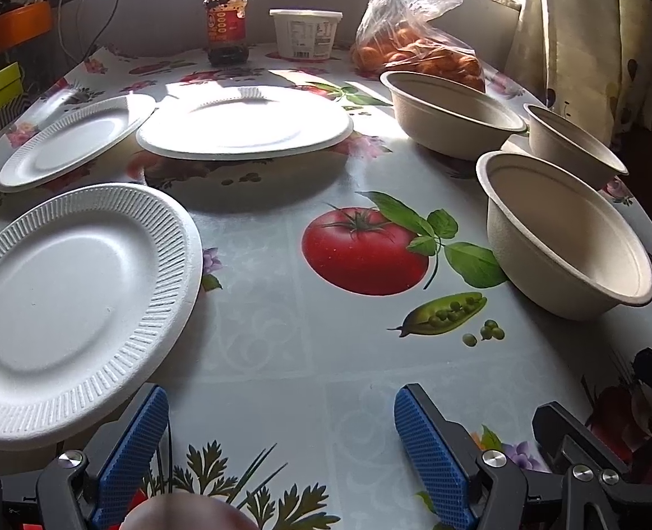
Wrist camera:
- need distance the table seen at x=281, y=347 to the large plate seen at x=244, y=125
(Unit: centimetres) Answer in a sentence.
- Measured point to point, the table seen at x=281, y=347 and the large plate seen at x=244, y=125 are 21 centimeters apart.
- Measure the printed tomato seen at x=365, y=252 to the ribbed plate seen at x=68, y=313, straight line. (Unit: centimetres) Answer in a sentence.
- As the crow flies, the printed tomato seen at x=365, y=252 to the ribbed plate seen at x=68, y=313 is 16 centimeters.
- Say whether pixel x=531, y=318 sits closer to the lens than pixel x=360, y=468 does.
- no
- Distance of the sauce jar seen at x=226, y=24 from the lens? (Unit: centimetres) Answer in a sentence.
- Judging by eye, the sauce jar seen at x=226, y=24 is 41 centimeters from the camera.
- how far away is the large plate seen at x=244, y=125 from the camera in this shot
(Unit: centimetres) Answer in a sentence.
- Seen from the camera, the large plate seen at x=244, y=125 lies at a depth of 27 centimeters.
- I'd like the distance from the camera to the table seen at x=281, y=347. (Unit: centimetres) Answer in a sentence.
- From the lens, the table seen at x=281, y=347 is about 14 centimeters away.
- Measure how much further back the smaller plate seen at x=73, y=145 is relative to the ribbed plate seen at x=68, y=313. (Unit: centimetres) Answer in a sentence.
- The offset in depth of the smaller plate seen at x=73, y=145 relative to the ribbed plate seen at x=68, y=313 is 13 centimeters.
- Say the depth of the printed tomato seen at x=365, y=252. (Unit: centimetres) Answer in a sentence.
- The z-distance from the camera to the printed tomato seen at x=365, y=252 is 18 centimeters.
